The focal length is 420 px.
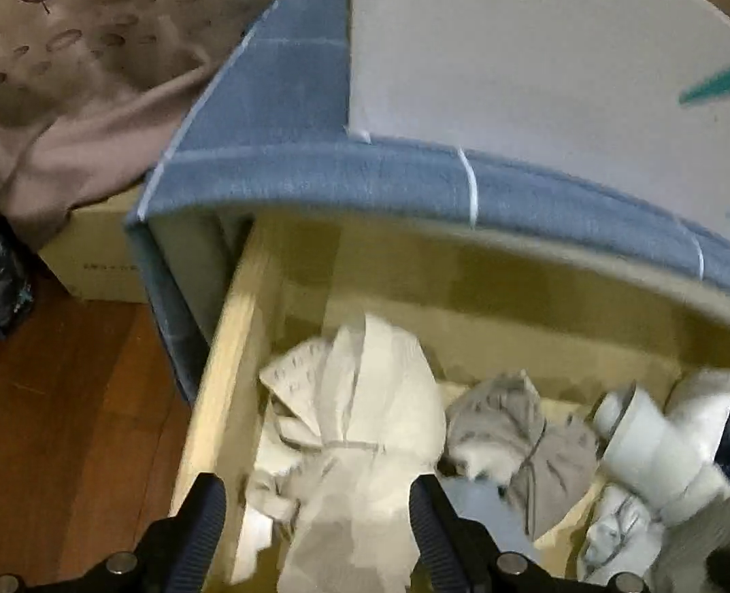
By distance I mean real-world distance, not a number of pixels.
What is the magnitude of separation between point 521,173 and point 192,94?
1.516ft

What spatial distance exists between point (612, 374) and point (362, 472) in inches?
8.90

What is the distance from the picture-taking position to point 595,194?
0.546 feet

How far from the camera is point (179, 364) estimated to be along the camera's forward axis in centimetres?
29.0

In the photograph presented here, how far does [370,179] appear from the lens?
0.493 ft

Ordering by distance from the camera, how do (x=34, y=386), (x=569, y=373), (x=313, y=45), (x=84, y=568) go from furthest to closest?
(x=34, y=386), (x=84, y=568), (x=569, y=373), (x=313, y=45)

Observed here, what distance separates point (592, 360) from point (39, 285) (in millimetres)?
880

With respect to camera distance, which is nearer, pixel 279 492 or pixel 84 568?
pixel 279 492

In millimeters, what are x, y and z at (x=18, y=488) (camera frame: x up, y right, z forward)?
(-280, -544, 436)

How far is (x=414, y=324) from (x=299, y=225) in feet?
0.348

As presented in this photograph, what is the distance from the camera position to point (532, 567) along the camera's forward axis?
67mm

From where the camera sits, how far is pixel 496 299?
0.306 m

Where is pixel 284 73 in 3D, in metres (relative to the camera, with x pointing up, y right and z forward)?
(0.124, -0.039, 0.204)

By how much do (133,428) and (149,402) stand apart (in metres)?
0.047

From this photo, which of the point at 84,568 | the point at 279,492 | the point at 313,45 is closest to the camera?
the point at 279,492

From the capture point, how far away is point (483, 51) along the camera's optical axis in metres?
0.133

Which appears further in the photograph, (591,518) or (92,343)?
(92,343)

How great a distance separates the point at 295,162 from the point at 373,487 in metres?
0.140

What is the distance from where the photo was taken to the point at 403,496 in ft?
0.560

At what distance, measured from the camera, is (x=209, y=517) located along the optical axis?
0.088 m

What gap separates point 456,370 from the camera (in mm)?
272

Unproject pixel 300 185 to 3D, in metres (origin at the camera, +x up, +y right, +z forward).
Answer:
(0.041, -0.022, 0.147)

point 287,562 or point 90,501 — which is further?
point 90,501
